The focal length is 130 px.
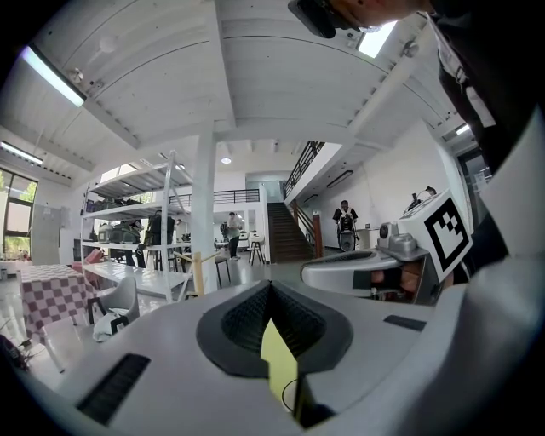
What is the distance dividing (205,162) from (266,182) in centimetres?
354.8

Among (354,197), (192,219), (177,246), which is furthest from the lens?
(354,197)

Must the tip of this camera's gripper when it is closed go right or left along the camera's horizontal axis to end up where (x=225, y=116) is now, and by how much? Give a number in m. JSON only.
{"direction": "left", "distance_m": 0.684}

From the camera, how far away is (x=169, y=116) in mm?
1306

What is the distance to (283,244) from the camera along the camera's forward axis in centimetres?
385.4

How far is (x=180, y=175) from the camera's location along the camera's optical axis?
1.351 m

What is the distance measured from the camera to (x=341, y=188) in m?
4.028

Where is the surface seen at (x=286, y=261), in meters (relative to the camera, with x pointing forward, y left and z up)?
(3.406, -0.460, -1.204)

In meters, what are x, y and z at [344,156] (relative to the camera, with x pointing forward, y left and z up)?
(2.790, -1.884, 1.567)

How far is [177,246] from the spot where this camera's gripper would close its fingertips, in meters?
1.448

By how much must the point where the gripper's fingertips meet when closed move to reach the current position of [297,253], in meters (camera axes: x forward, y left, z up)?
(3.617, -0.827, -1.005)

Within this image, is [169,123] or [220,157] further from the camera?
[220,157]

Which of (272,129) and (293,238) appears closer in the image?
(272,129)

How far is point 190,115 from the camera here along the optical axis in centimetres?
142.4

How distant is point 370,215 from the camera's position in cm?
292.5

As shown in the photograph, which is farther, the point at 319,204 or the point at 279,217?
the point at 319,204

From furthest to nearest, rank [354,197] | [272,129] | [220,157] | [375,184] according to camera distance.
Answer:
[220,157], [354,197], [375,184], [272,129]

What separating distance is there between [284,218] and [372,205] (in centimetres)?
266.3

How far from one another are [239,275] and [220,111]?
2.905 metres

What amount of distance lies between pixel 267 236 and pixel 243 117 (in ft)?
8.952

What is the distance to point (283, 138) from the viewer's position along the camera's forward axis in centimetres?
188.1

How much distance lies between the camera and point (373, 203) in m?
2.777

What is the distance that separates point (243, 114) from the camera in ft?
5.276

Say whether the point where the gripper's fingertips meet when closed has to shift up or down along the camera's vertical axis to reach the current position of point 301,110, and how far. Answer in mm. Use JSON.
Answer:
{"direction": "up", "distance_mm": 1684}

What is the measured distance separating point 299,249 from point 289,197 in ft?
6.288

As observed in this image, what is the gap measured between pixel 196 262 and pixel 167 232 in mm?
1038

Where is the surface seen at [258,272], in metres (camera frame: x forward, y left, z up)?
(2.600, 0.241, -1.167)
